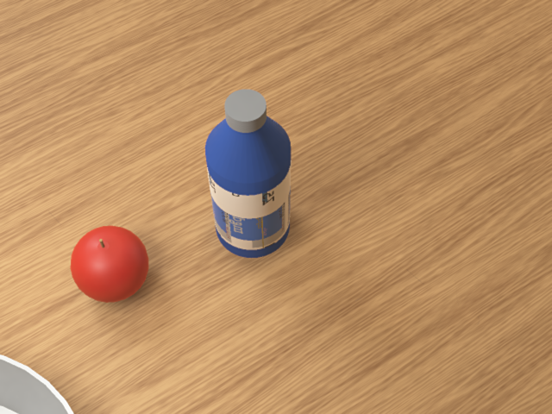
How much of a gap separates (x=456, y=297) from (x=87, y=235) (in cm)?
31.2

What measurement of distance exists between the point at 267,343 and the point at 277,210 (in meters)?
0.110

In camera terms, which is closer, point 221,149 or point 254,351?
point 221,149

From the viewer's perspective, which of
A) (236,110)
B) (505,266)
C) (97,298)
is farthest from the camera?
(505,266)

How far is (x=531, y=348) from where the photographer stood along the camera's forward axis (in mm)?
651

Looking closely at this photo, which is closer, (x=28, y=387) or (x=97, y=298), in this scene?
(x=28, y=387)

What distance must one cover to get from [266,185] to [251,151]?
0.033 meters

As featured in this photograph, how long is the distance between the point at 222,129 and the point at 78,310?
0.678 feet

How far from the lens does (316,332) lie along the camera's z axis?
660mm

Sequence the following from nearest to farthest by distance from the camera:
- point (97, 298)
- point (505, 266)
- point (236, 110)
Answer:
1. point (236, 110)
2. point (97, 298)
3. point (505, 266)

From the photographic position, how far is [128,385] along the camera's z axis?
2.089 ft

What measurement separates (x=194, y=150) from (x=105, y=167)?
8.5 cm

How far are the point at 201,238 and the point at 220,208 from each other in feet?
0.231

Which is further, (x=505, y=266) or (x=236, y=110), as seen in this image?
(x=505, y=266)

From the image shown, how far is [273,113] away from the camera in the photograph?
2.569 ft

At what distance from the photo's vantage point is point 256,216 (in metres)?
0.638

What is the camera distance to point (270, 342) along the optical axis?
2.149ft

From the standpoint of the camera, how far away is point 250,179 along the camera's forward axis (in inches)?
23.49

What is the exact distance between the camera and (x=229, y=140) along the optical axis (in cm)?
58.7

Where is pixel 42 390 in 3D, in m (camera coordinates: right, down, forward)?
(-0.174, 0.137, 0.595)

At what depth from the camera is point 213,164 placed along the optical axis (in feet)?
1.980

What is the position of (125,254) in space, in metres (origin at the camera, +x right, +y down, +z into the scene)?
(-0.120, 0.038, 0.638)

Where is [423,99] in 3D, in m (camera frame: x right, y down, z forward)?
(0.147, -0.107, 0.791)
